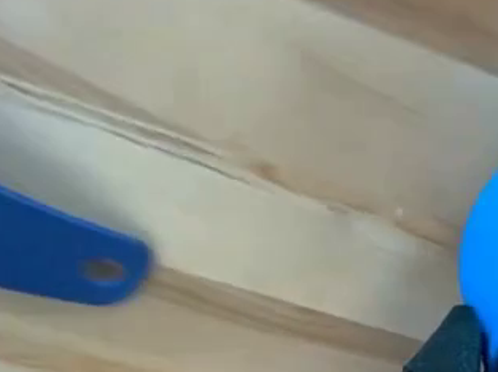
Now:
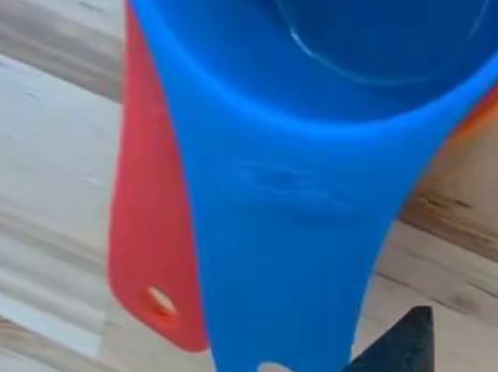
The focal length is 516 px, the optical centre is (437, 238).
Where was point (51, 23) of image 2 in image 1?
out of view
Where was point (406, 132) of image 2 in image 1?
moved
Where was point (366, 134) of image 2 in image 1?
moved
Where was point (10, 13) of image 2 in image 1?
out of view
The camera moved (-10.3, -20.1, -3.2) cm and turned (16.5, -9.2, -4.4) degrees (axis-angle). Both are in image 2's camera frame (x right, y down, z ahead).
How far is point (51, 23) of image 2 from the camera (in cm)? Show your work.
In image 1: out of view, so can't triangulate
Depth by eye ≈ 15.5 cm
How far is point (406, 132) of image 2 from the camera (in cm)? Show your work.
In image 1: it moved, so can't triangulate
Depth by eye ≈ 8.3 cm
